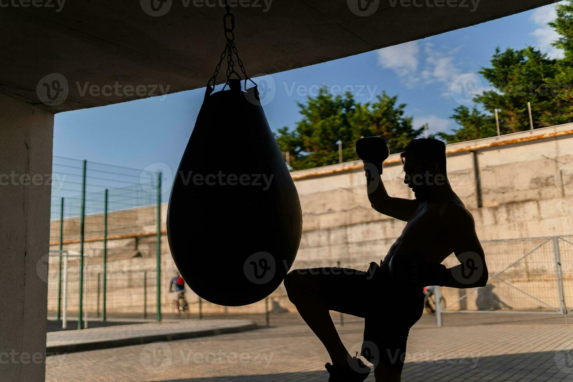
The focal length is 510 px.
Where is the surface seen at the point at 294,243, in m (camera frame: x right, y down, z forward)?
(0.05, 0.29, 2.84)

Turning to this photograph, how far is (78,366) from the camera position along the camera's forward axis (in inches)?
318

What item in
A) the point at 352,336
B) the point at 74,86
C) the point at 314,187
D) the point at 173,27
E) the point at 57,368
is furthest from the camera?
the point at 314,187

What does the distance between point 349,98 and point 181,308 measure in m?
20.4

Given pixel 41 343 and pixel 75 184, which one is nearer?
pixel 41 343

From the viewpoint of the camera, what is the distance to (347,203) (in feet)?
58.4

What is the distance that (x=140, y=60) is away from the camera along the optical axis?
4105mm

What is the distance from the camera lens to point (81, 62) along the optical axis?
4.11m

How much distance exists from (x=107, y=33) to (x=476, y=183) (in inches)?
540

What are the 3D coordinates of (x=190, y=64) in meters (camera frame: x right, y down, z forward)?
(-0.80, -1.05, 4.22)

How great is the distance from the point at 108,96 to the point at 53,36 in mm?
1185

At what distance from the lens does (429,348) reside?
8.67 m

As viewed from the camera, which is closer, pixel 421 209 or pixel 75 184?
pixel 421 209

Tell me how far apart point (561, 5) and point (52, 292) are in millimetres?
25523

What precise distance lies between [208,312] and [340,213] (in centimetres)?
664

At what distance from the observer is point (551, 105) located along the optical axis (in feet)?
72.2

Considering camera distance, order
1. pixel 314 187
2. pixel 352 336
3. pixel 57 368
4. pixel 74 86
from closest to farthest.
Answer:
pixel 74 86
pixel 57 368
pixel 352 336
pixel 314 187

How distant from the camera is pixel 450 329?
1131 cm

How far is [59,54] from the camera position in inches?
155

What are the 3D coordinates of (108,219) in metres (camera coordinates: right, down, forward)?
(-7.75, 1.23, 22.09)

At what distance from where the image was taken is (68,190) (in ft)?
42.1

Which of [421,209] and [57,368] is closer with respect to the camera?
[421,209]

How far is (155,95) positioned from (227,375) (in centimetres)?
388
